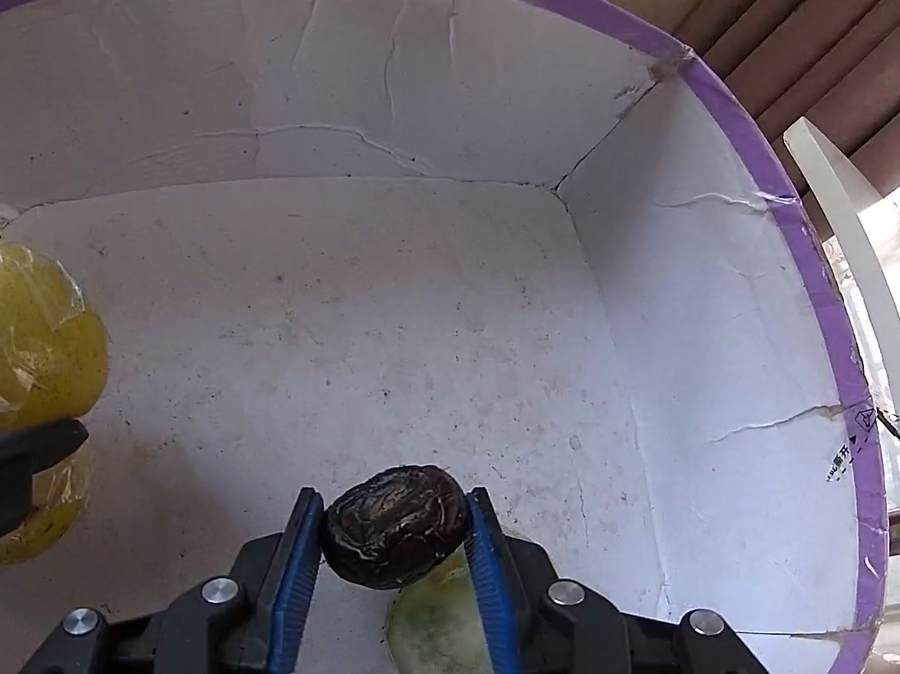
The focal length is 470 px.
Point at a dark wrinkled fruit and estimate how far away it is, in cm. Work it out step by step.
Location: (393, 527)
Edges: (328, 564), (462, 491)
Apparent size = √((462 - 328)² + (564 - 491)²) = 153 px
True size ≈ 3.6 cm
Distance from the camera = focal length × true size / apparent size = 470 × 3.6 / 153 = 11.1 cm
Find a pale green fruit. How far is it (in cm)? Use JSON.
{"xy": [443, 646], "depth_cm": 12.6}
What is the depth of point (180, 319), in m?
0.164
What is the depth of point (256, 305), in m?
0.174
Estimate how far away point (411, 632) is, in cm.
12.7
